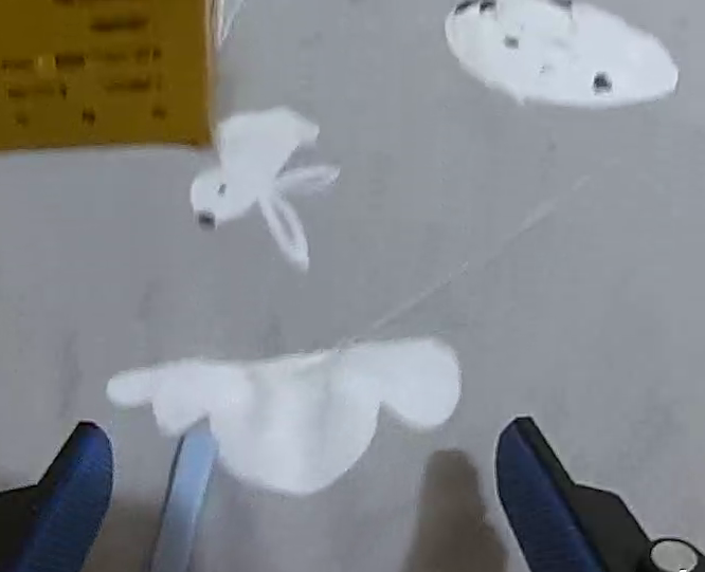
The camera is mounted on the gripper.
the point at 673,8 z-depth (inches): 12
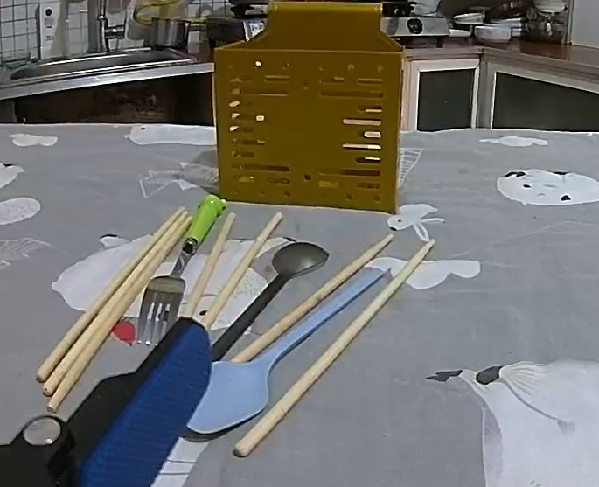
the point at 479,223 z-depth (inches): 16
